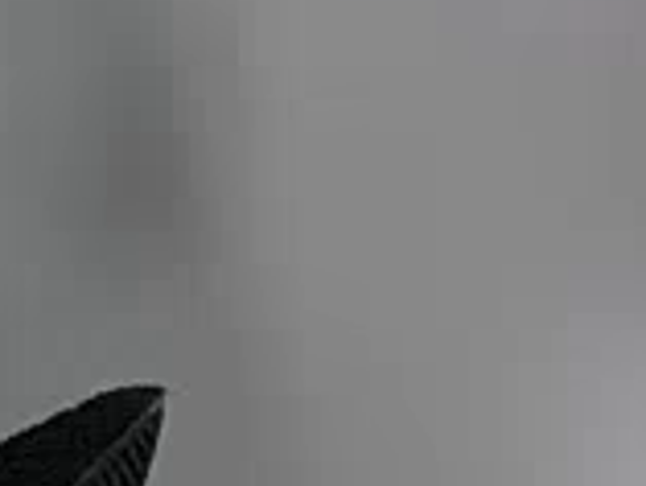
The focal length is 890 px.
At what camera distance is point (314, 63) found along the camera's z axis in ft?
0.808

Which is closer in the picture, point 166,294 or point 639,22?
point 166,294

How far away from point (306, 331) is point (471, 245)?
5.5cm

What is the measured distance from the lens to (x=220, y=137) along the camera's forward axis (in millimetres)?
239

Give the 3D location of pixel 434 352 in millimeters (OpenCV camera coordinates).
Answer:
(33, 32, 266)

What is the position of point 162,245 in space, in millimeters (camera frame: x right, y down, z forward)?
(-38, 0, 237)

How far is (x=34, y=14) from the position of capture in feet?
0.730

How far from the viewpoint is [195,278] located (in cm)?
24.0

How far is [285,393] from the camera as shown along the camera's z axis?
251 mm

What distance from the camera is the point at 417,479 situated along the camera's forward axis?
267mm

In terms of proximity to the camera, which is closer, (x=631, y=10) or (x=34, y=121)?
(x=34, y=121)

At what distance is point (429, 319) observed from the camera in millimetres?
264

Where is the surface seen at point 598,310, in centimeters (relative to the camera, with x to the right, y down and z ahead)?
(9.1, 2.3, 28.6)

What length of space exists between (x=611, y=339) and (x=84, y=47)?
0.182 metres

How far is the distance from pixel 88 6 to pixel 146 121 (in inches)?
1.20

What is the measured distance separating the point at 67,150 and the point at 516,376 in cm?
14.4

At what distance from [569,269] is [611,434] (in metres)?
0.059

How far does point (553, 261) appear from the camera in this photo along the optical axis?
0.278m

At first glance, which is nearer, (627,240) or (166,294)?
(166,294)

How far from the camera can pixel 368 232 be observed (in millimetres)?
256

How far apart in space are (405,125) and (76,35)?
88 millimetres
